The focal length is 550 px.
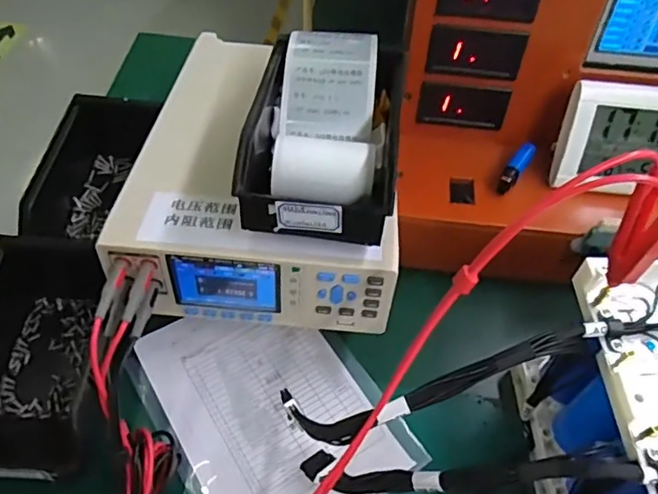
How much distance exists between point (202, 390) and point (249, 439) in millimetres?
58

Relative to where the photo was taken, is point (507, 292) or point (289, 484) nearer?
point (289, 484)

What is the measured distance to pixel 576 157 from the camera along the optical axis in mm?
461

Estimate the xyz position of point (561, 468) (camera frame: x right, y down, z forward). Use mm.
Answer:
(125, 119, 294)

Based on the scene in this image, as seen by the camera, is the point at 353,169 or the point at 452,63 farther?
the point at 452,63

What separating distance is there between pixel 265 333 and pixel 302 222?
0.158 metres

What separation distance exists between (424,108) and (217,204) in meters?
0.220

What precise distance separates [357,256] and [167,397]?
0.670 ft

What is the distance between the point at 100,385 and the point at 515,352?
0.268 metres

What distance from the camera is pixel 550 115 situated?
480 mm

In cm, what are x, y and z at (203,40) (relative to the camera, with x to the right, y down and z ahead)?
(-13.7, -22.6, 59.8)

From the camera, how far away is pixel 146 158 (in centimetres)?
45.2

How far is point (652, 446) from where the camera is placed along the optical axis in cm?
29.0

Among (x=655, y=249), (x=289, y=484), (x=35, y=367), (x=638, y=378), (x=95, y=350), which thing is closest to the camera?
(x=655, y=249)

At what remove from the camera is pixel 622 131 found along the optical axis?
1.484 feet

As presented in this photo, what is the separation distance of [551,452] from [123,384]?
342mm

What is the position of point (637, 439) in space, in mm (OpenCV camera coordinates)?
(166, 104, 295)

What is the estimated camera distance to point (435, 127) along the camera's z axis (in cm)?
51.4

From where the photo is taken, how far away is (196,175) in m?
0.436

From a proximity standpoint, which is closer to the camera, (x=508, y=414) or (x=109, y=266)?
(x=109, y=266)

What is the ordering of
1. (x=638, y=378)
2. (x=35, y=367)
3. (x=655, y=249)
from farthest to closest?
(x=35, y=367)
(x=638, y=378)
(x=655, y=249)

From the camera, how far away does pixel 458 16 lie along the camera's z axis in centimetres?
44.3

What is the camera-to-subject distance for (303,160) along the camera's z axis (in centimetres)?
38.2
